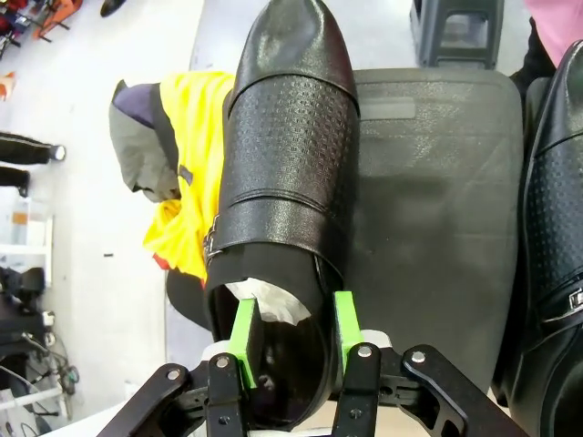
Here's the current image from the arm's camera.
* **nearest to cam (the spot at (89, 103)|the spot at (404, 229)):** the spot at (404, 229)
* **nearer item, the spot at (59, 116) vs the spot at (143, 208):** the spot at (143, 208)
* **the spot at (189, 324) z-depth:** 1.45 metres
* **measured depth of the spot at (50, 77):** 2.10 metres
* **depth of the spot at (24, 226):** 1.91 metres
